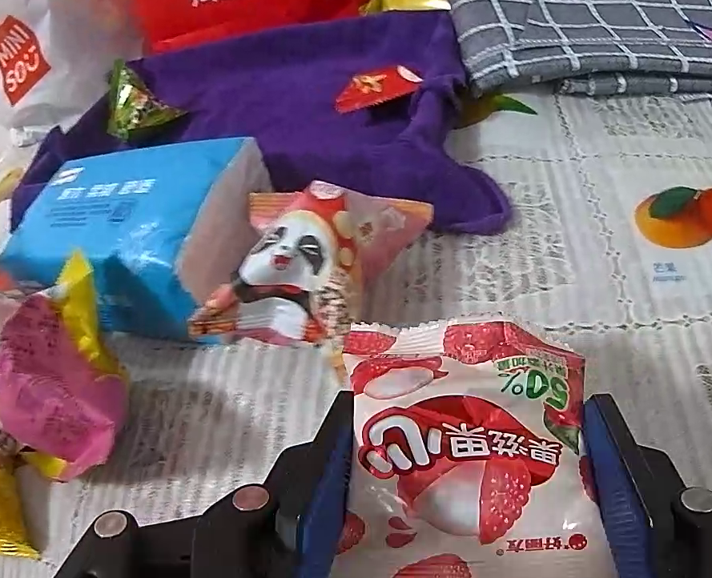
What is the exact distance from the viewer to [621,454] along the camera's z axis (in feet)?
0.274

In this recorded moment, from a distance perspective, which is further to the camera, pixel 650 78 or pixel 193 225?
pixel 650 78

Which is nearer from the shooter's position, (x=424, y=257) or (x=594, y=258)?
(x=594, y=258)

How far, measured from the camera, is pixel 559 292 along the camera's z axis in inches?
8.00

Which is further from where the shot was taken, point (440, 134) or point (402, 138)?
point (440, 134)

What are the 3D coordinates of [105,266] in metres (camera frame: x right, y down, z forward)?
(-0.117, -0.009, 0.207)

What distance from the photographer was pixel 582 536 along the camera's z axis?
8.4 cm

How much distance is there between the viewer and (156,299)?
0.696ft

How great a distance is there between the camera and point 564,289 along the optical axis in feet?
0.667

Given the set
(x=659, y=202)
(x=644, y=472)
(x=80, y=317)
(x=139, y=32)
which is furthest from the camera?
(x=139, y=32)

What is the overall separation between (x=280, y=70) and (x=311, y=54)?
0.102 ft

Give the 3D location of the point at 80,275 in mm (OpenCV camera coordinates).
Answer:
(-119, -5, 187)

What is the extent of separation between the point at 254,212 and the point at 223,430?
3.75 inches

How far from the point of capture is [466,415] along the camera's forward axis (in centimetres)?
10.3

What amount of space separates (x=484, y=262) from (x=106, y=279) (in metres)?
0.180

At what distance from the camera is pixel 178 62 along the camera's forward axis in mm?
437

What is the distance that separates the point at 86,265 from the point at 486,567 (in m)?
0.186

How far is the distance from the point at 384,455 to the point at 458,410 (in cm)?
1.9

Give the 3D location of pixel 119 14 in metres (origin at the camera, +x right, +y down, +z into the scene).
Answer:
(-0.273, -0.281, 0.429)

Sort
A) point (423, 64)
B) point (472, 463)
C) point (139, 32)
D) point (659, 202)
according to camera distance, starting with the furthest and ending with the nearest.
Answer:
point (139, 32), point (423, 64), point (659, 202), point (472, 463)

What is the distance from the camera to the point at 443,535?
0.092m

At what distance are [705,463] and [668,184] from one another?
16.1cm

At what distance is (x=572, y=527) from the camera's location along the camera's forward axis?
0.281 feet
